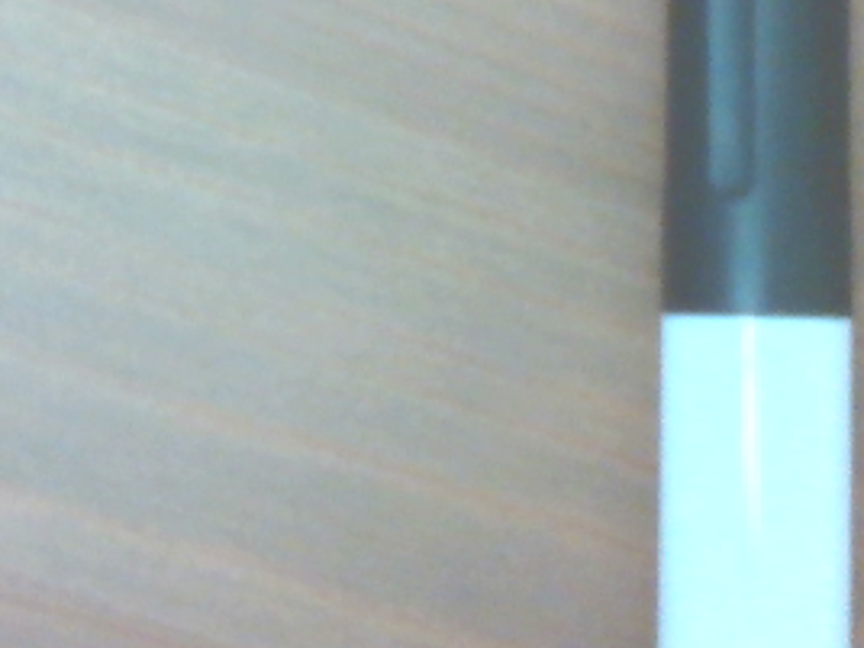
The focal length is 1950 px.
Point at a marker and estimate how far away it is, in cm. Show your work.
Pixel: (756, 262)
Edges: (664, 419), (851, 422)
Size in the image = √((851 - 664)² + (422 - 419)²) = 187 px
Actual size ≈ 1.4 cm
Depth = focal length × actual size / size in the image = 1950 × 1.4 / 187 = 14.6 cm
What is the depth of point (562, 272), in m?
0.17
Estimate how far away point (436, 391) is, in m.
0.17
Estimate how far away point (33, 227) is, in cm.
16.5
